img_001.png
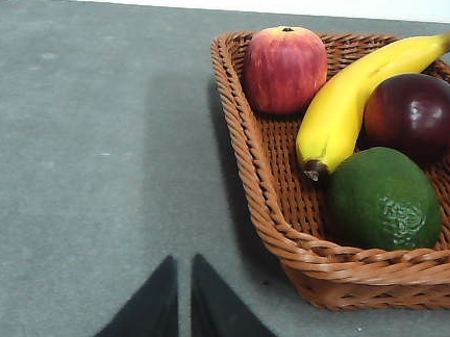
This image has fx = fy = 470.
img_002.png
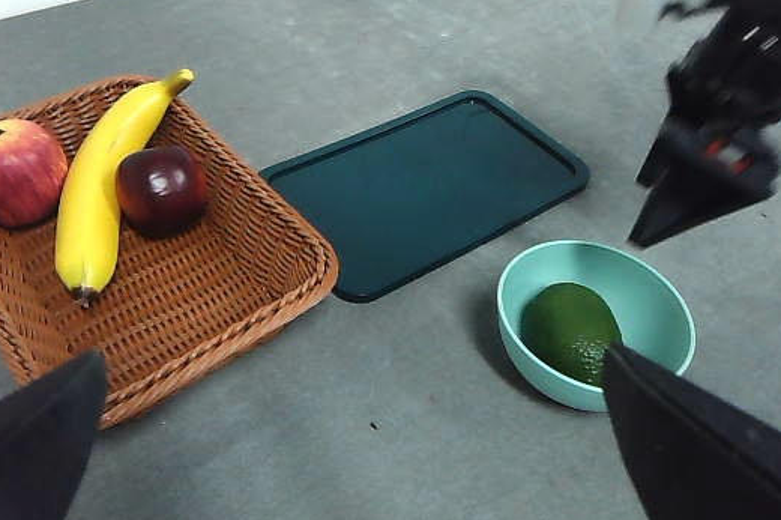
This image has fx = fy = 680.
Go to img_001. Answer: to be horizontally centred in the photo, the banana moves left.
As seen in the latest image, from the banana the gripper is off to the right.
